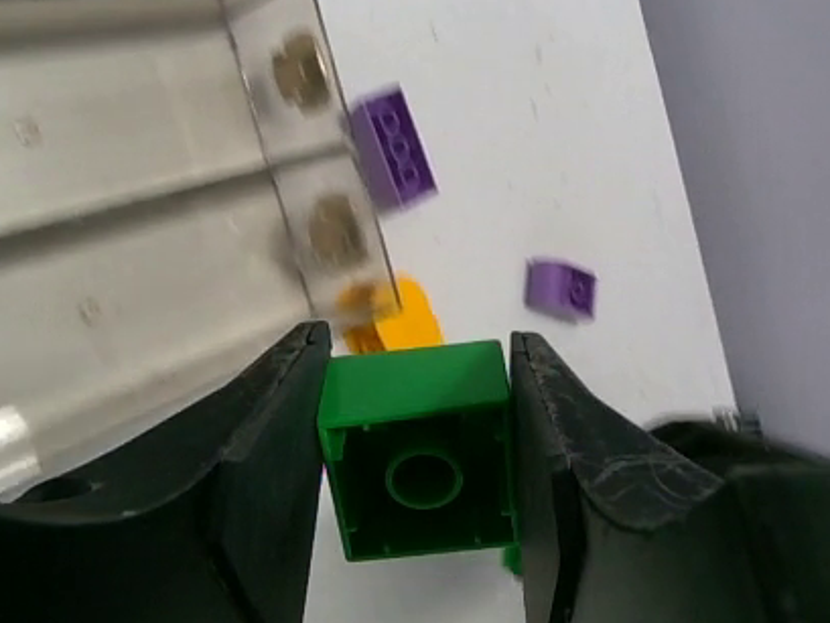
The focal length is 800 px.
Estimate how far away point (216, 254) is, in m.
0.380
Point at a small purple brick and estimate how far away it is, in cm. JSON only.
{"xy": [559, 287], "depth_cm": 53.5}
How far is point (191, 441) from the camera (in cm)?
9.1
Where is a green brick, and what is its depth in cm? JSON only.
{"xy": [417, 477], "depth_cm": 13.6}
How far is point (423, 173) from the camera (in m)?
0.456
